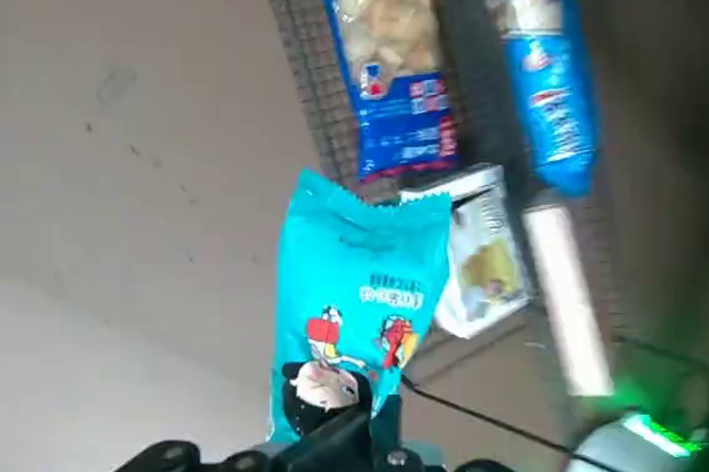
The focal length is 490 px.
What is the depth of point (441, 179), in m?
0.482
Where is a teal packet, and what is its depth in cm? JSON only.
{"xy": [362, 269], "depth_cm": 14.9}
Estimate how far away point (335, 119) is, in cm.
46.0
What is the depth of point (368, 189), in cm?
48.2
